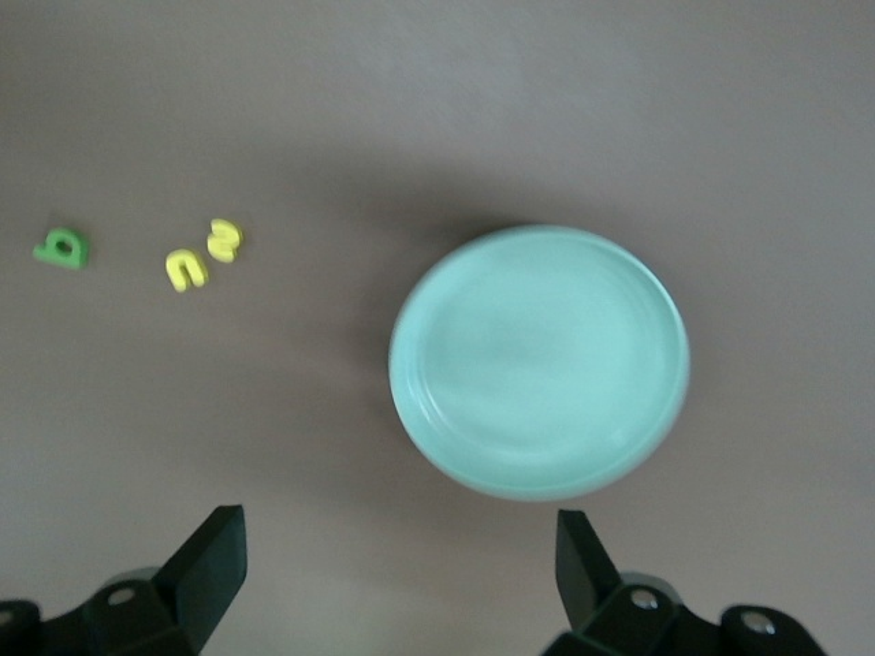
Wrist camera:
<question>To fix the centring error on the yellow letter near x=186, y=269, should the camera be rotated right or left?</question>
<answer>left</answer>
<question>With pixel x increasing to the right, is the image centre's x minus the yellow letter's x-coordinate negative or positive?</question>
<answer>positive</answer>
